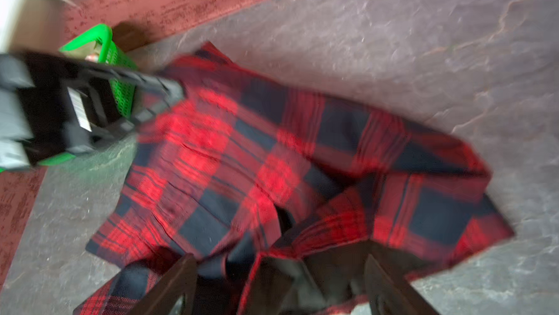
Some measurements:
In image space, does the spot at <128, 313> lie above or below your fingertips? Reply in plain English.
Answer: In the image, the spot at <128, 313> is below the fingertips.
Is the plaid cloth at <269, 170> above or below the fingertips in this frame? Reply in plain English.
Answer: In the frame, the plaid cloth at <269, 170> is above the fingertips.
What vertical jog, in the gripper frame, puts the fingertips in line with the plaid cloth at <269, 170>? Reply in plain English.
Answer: For the arm to point straight at the plaid cloth at <269, 170>, its up/down shift in the tool frame is 5.6cm down.
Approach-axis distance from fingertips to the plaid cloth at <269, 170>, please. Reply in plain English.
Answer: The approach depth from the fingertips to the plaid cloth at <269, 170> is about 15.8cm.
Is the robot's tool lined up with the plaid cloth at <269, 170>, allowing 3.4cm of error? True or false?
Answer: false
